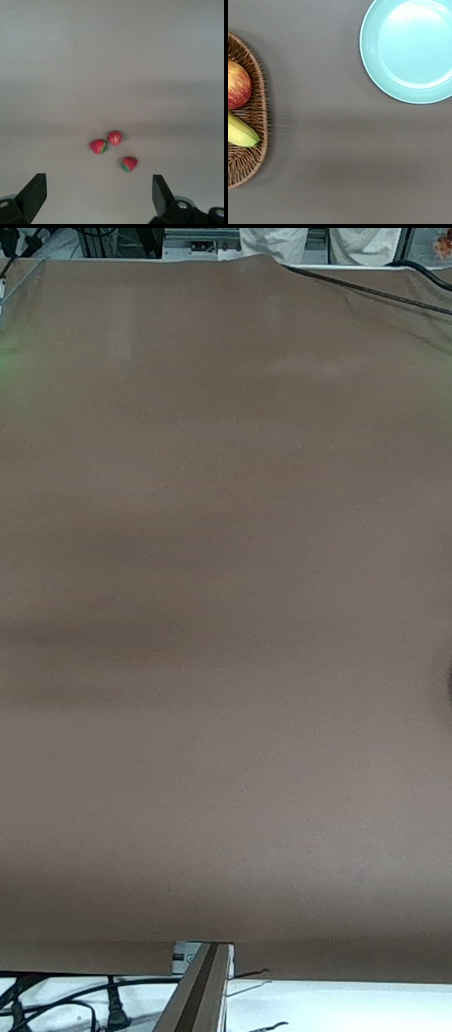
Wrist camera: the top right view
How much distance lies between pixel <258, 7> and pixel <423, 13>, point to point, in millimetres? 268 mm
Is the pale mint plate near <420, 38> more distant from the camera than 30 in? nope
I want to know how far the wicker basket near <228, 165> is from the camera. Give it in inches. 23.4 in
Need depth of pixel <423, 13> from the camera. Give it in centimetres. 51.7 cm
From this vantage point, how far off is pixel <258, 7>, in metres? 0.547 m
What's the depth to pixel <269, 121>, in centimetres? 58.5 cm
